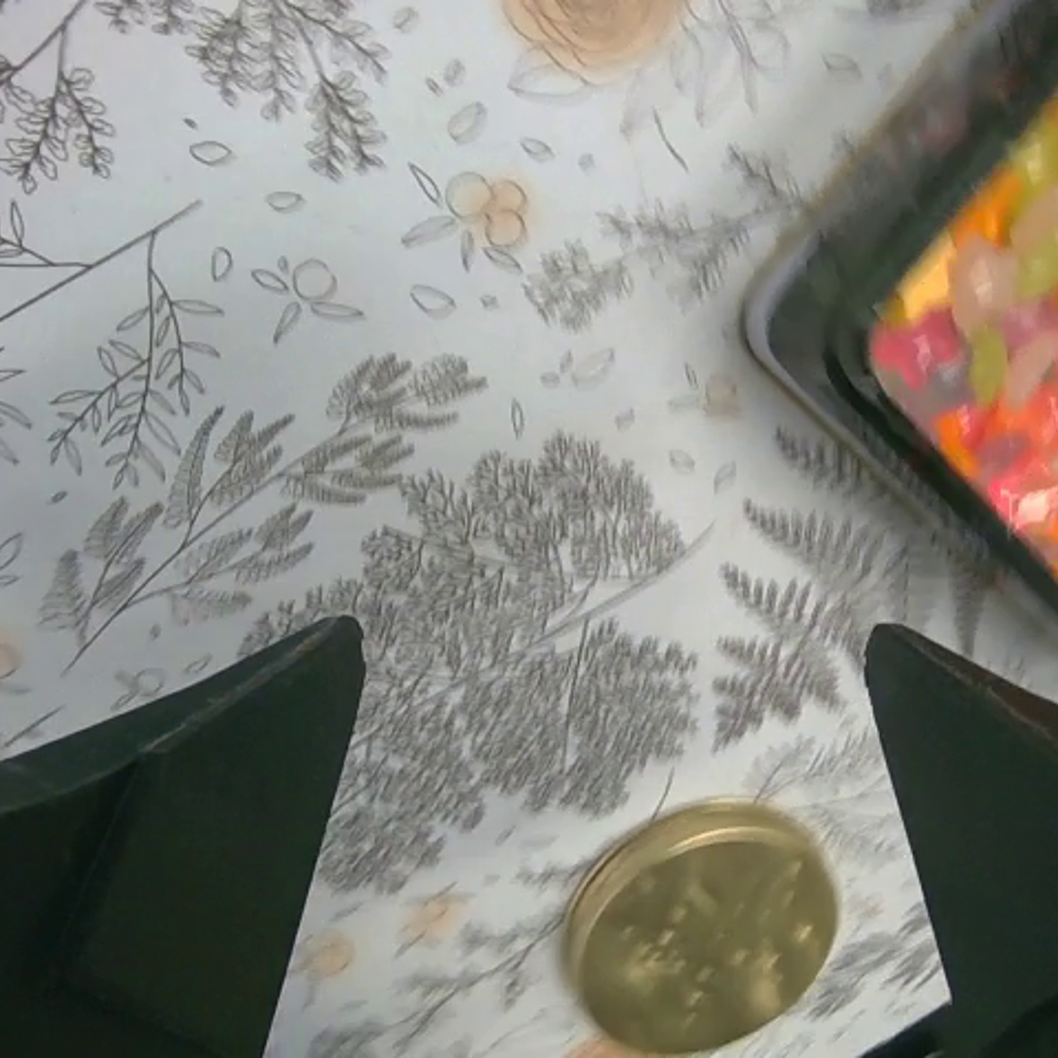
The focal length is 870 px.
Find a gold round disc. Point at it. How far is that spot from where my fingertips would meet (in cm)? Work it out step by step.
Where the fingertips would meet: at (613, 641), depth ≈ 14.9 cm
Gold round disc: at (699, 926), depth ≈ 25.0 cm
Ahead = object depth − fingertip depth = 25.0 − 14.9 = 10.1 cm
Right of the fingertips ≈ 2.4 cm
Down from the fingertips ≈ 9.5 cm
Straight-line distance = √(ahead² + right² + down²) = √(10.1² + 2.4² + 9.5²) = 14.1 cm
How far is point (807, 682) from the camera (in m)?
0.24
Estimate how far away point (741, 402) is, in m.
0.21
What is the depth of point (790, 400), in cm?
21.5
